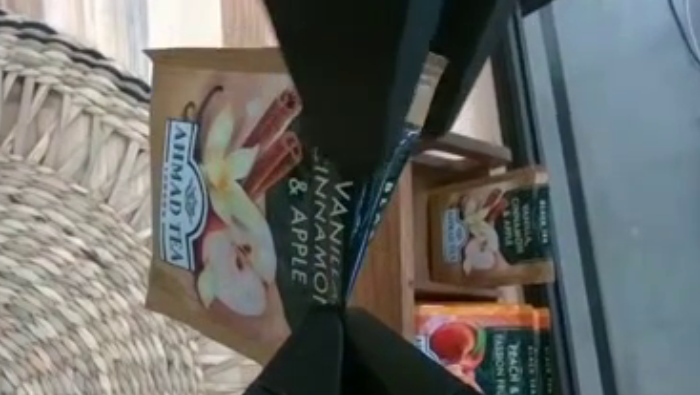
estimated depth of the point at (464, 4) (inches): 4.0
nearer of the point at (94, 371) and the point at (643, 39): point at (94, 371)
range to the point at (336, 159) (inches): 4.0
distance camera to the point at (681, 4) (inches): 107.3
